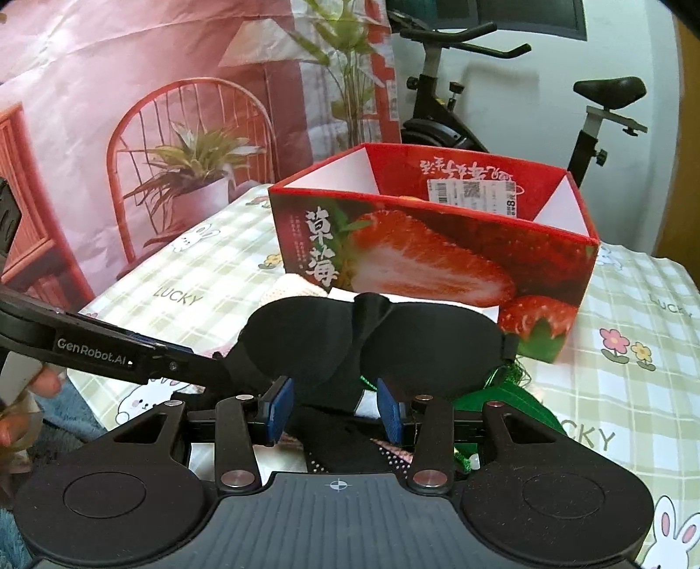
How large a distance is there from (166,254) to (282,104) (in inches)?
18.75

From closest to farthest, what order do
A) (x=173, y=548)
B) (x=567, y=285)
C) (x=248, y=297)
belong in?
(x=173, y=548) → (x=567, y=285) → (x=248, y=297)

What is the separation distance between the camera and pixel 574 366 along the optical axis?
0.24 meters

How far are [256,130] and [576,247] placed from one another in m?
0.72

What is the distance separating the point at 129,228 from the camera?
1.879 feet

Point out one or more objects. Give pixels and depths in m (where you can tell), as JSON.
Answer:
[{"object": "mask", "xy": [376, 342], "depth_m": 0.246}, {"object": "checked tablecloth", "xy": [635, 371]}]

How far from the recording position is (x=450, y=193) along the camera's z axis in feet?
1.41

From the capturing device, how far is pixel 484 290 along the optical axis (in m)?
0.25

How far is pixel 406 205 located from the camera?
246mm

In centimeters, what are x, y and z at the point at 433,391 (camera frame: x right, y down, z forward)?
(6.4, 5.5, 20.0)

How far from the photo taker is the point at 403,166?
0.45 meters

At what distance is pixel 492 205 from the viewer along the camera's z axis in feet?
1.32

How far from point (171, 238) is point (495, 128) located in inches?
48.61

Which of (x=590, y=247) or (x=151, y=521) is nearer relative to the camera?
(x=151, y=521)

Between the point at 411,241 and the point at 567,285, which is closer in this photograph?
the point at 567,285

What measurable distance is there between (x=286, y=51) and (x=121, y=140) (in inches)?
17.87

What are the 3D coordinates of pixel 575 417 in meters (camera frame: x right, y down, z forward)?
(0.197, 0.091, 0.202)

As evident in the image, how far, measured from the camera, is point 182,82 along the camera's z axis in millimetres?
510
